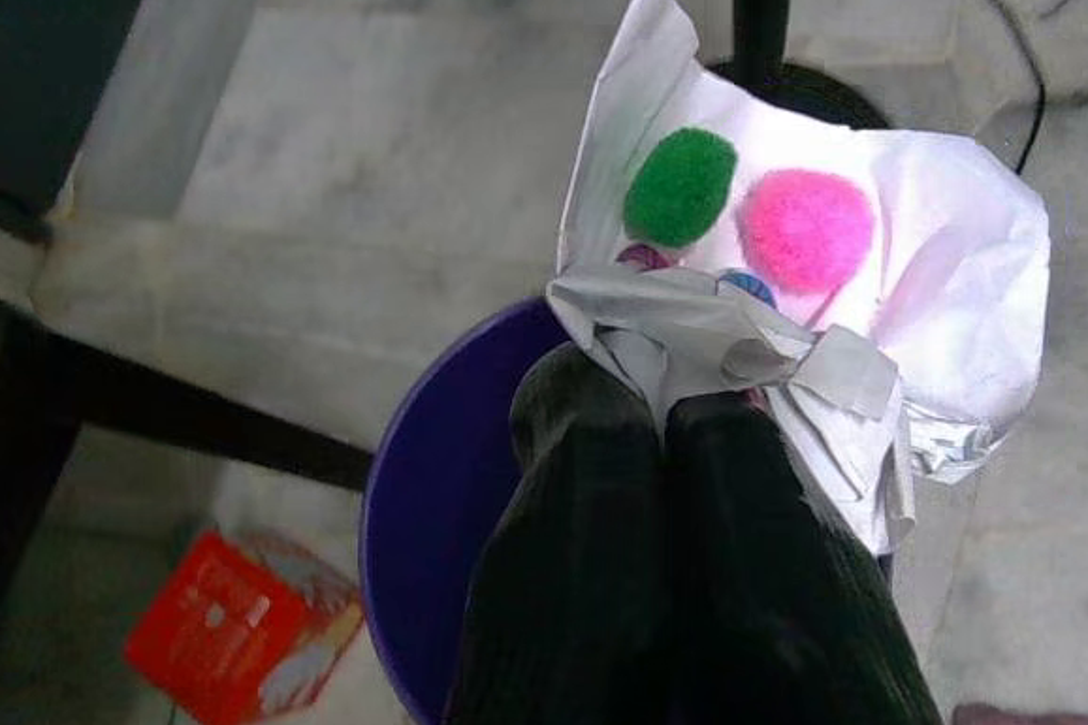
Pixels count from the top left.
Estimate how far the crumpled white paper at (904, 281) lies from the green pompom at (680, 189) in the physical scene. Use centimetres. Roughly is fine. 4 centimetres
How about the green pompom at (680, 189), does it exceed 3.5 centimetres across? no
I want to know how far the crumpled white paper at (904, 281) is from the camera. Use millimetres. 124 millimetres
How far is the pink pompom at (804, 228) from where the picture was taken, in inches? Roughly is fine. 5 inches
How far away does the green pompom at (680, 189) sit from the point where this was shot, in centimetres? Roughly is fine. 11 centimetres
